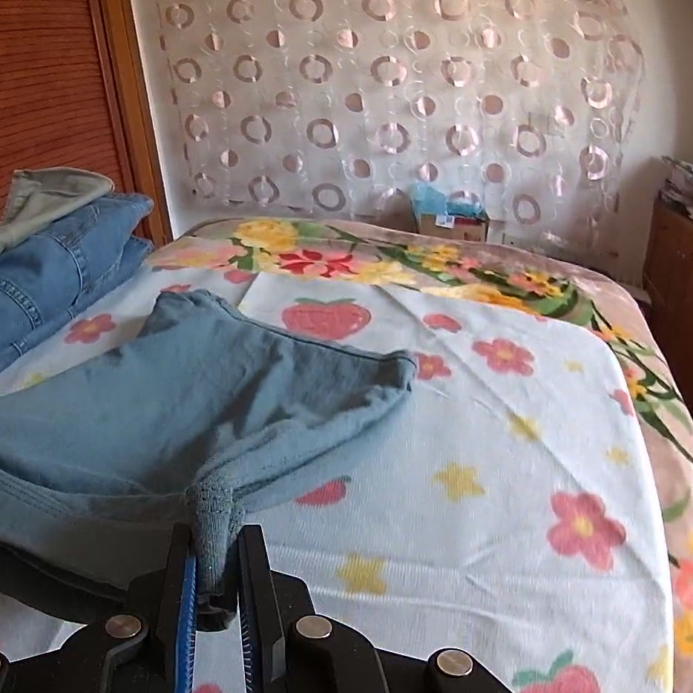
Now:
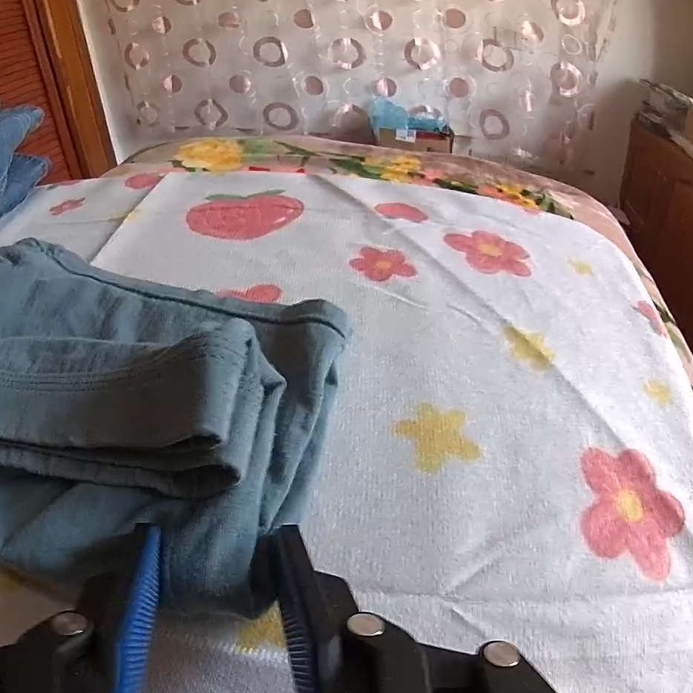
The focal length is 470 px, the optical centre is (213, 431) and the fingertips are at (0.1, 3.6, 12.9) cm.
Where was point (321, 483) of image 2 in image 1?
[390, 507]
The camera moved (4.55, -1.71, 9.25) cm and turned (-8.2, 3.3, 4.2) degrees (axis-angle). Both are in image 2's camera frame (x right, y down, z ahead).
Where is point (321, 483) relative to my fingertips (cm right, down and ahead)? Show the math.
In image 1: (390, 507)
Lens distortion: small
With the camera's turn undone = (390, 507) rotated by (8.2, -3.3, -4.2) degrees = (360, 427)
Disparity in y = 427 - 483 = -56 px
Pixels from centre = 427 - 431 = -4 px
Depth = (focal length * move down - pixels from centre * move ahead) / disparity = (470 * (-1.71) - (-4) * 9.25) / (-56) = (-803.7 - (-37)) / (-56) = -766.7 / (-56) = 13.7 cm
Right of the camera = (x - centre x) * depth / focal length = (321 - 213) * 13.7 / 470 = 3.1 cm
Down from the camera = (y - centre y) * depth / focal length = (483 - 431) * 13.7 / 470 = 1.5 cm
Offset = (right, down, depth) - fingertips = (3.1, 1.5, 13.7) - (0.1, 3.6, 12.9) = (3.0, -2.1, 0.8) cm
Between the fingers? no
